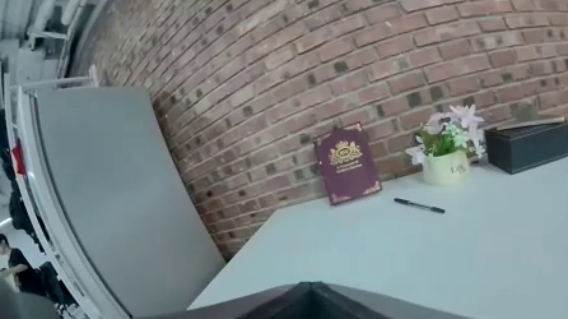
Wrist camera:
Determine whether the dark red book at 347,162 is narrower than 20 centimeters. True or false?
true

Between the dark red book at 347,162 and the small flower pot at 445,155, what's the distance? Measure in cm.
They're about 26.6 centimeters apart.

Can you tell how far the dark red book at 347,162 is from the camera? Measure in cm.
Roughly 56.0 centimeters.

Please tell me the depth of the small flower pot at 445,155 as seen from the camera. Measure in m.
The camera is 0.417 meters from the small flower pot at 445,155.

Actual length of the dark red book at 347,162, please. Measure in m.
It comes to about 0.225 meters.

